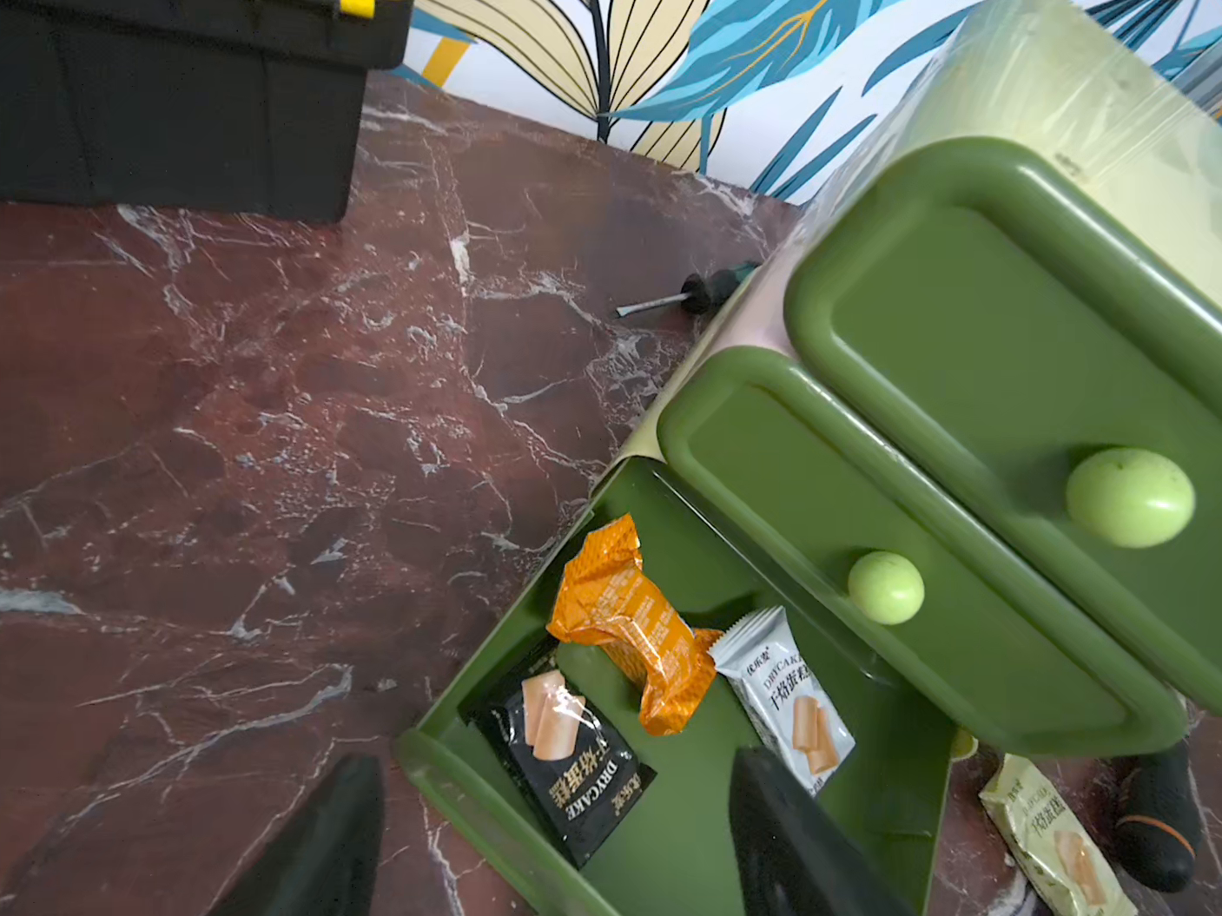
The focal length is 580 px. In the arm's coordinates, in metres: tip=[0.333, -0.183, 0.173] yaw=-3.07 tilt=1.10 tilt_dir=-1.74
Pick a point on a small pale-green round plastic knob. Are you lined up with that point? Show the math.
Small pale-green round plastic knob: pixel (1126, 487)
Spot straight below the gripper: (375, 817)
Offset right in the picture ≈ 0.141 m
Offset up in the picture ≈ 0.061 m
Picture right, in the arm's axes = (cos(yaw), sin(yaw)) = (cos(-3.07), sin(-3.07)) = (-0.997, -0.072)
Picture up, in the arm's axes = (-sin(yaw), cos(yaw)) = (0.072, -0.997)
Move = offset right × picture right + offset up × picture up = 0.141 × (-0.997, -0.072) + 0.061 × (0.072, -0.997) = (-0.136, -0.071) m
New position = tip + move = (0.333, -0.183) + (-0.136, -0.071) = (0.197, -0.254) m
Distance to move = √((-0.136)² + (-0.071)²) = 0.153 m
Lined up (within 0.02 m)? 0.153 ≥ 0.02, so no
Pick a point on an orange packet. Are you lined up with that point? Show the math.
Orange packet: pixel (611, 610)
Spot straight below the gripper: (375, 817)
Offset right in the picture ≈ 0.086 m
Offset up in the picture ≈ 0.074 m
Picture right, in the arm's axes = (cos(yaw), sin(yaw)) = (cos(-3.07), sin(-3.07)) = (-0.997, -0.072)
Picture up, in the arm's axes = (-sin(yaw), cos(yaw)) = (0.072, -0.997)
Move = offset right × picture right + offset up × picture up = 0.086 × (-0.997, -0.072) + 0.074 × (0.072, -0.997) = (-0.080, -0.080) m
New position = tip + move = (0.333, -0.183) + (-0.080, -0.080) = (0.253, -0.263) m
Distance to move = √((-0.080)² + (-0.080)²) = 0.113 m
Lined up (within 0.02 m)? 0.113 ≥ 0.02, so no
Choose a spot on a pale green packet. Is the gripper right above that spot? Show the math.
Pale green packet: pixel (1063, 864)
Spot straight below the gripper: (375, 817)
Offset right in the picture ≈ 0.356 m
Offset up in the picture ≈ -0.018 m
Picture right, in the arm's axes = (cos(yaw), sin(yaw)) = (cos(-3.07), sin(-3.07)) = (-0.997, -0.072)
Picture up, in the arm's axes = (-sin(yaw), cos(yaw)) = (0.072, -0.997)
Move = offset right × picture right + offset up × picture up = 0.356 × (-0.997, -0.072) + (-0.018) × (0.072, -0.997) = (-0.356, -0.008) m
New position = tip + move = (0.333, -0.183) + (-0.356, -0.008) = (-0.023, -0.191) m
Distance to move = √((-0.356)² + (-0.008)²) = 0.356 m
Lined up (within 0.02 m)? 0.356 ≥ 0.02, so no
